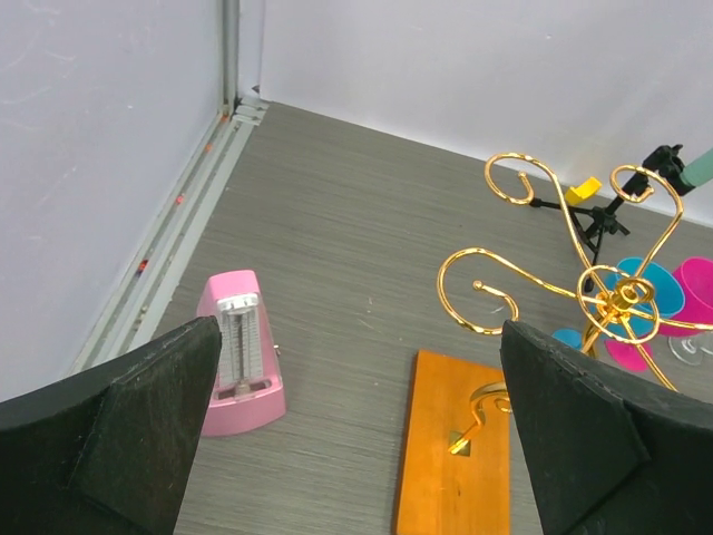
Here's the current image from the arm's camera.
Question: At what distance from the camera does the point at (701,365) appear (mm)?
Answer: 701 mm

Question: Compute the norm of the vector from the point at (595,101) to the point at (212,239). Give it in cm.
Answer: 65.4 cm

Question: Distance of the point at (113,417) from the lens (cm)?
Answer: 8.8 cm

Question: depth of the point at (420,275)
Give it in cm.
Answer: 69.5 cm

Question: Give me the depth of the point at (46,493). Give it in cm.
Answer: 7.0 cm

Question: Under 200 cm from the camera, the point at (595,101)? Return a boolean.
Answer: True

